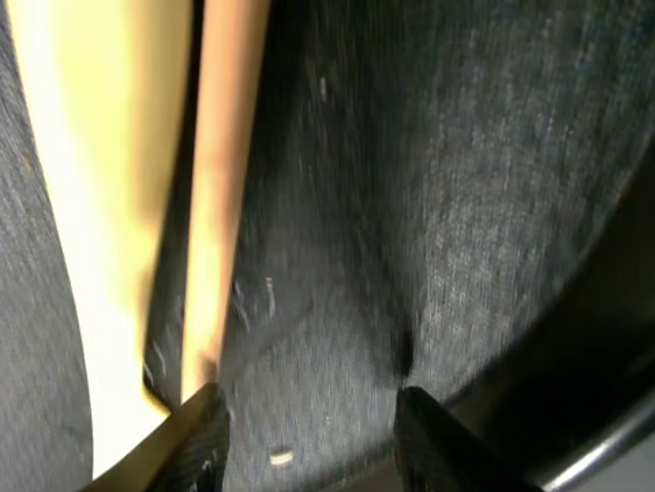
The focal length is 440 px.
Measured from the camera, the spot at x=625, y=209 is 7.3 centimeters away.
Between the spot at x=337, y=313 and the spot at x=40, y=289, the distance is 6.6 centimeters.
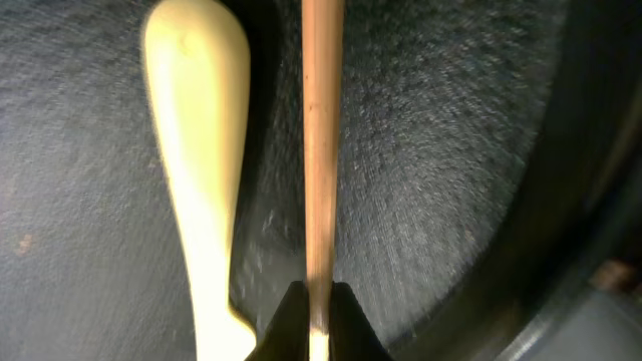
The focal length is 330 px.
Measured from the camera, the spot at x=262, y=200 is 9.8 centimeters away.
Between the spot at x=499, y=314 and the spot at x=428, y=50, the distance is 9.5 centimeters.
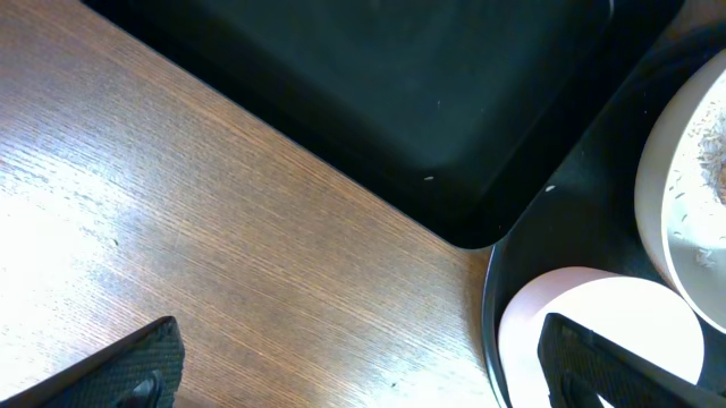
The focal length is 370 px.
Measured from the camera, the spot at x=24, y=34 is 21.7 centimeters away.
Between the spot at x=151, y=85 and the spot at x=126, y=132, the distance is 3.4 centimeters.
